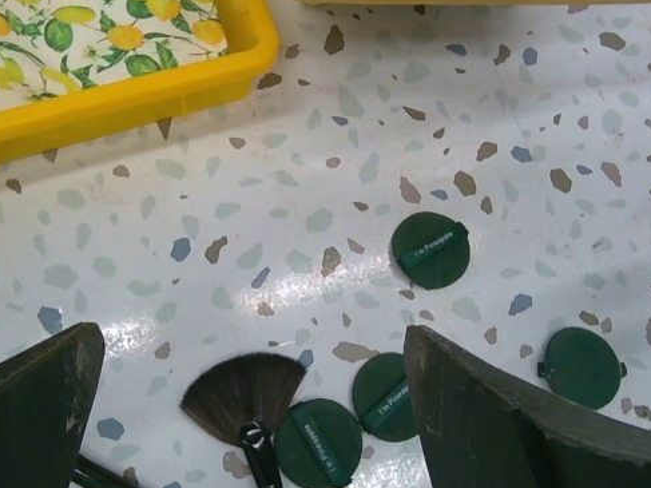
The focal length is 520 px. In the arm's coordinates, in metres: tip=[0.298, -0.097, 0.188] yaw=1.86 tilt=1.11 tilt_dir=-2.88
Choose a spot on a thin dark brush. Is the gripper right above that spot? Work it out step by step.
Thin dark brush: pixel (247, 388)
Going straight down, the gripper lands at: (249, 363)
Error right in the image ≈ -0.001 m
Error up in the image ≈ -0.014 m
Image right, in the arm's axes = (cos(yaw), sin(yaw)) = (cos(1.86), sin(1.86)) = (-0.285, 0.958)
Image up, in the arm's axes = (-sin(yaw), cos(yaw)) = (-0.958, -0.285)
Move = error right × image right + error up × image up = -0.001 × (-0.285, 0.958) + (-0.014) × (-0.958, -0.285) = (0.014, 0.003) m
Goal = tip + move = (0.298, -0.097) + (0.014, 0.003) = (0.312, -0.094) m
Length of the move = √(0.014² + 0.003²) = 0.014 m
Lined up (within 0.02 m)? 0.014 < 0.02, so yes
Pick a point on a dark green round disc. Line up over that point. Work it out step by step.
Dark green round disc: pixel (340, 444)
Going straight down, the gripper lands at: (249, 363)
Error right in the image ≈ 0.054 m
Error up in the image ≈ -0.046 m
Image right, in the arm's axes = (cos(yaw), sin(yaw)) = (cos(1.86), sin(1.86)) = (-0.285, 0.958)
Image up, in the arm's axes = (-sin(yaw), cos(yaw)) = (-0.958, -0.285)
Move = error right × image right + error up × image up = 0.054 × (-0.285, 0.958) + (-0.046) × (-0.958, -0.285) = (0.029, 0.065) m
Goal = tip + move = (0.298, -0.097) + (0.029, 0.065) = (0.327, -0.032) m
Length of the move = √(0.029² + 0.065²) = 0.071 m
Already lined up (within 0.02 m)? 0.071 ≥ 0.02, so no
